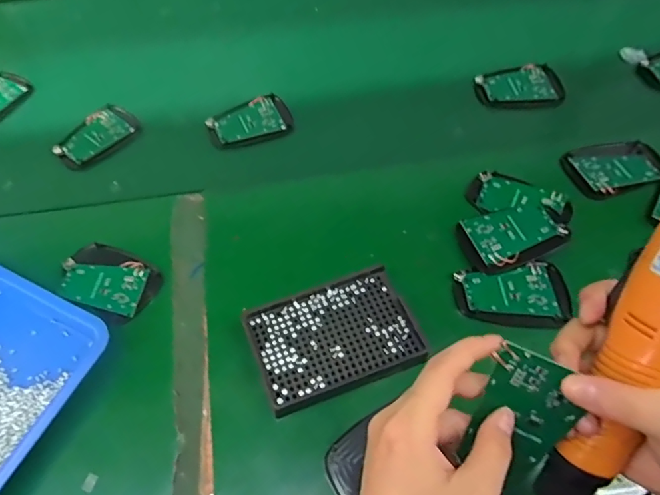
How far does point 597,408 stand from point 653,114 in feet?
1.881

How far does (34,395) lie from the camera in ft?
1.280

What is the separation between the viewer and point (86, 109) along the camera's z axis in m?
0.578

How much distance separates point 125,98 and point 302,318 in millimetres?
380

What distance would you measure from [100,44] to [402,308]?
542 millimetres

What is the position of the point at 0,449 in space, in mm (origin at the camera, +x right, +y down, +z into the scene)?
(-259, 159, 360)

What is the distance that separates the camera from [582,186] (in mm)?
526

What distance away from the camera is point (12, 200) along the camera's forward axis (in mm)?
519

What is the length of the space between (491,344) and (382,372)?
0.163 m

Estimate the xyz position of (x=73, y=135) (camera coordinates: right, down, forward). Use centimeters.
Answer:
(-30.5, -13.3, 55.3)

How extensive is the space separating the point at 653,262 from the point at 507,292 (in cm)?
21.8

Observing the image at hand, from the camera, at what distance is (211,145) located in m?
0.552

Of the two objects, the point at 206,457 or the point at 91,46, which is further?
the point at 91,46

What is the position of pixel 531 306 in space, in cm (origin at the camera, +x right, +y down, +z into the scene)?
(17.6, 5.2, 45.0)

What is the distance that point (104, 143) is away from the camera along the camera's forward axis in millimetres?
548

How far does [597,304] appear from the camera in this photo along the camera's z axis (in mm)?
274

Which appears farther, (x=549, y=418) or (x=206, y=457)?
(x=206, y=457)

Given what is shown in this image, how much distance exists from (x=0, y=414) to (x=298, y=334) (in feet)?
0.837

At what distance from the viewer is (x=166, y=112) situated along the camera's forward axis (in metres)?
0.584

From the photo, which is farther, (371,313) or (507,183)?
(507,183)

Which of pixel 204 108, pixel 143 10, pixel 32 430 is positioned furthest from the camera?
pixel 143 10

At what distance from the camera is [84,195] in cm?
52.1

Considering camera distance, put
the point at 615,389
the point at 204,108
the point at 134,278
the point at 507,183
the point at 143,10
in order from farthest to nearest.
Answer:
the point at 143,10
the point at 204,108
the point at 507,183
the point at 134,278
the point at 615,389
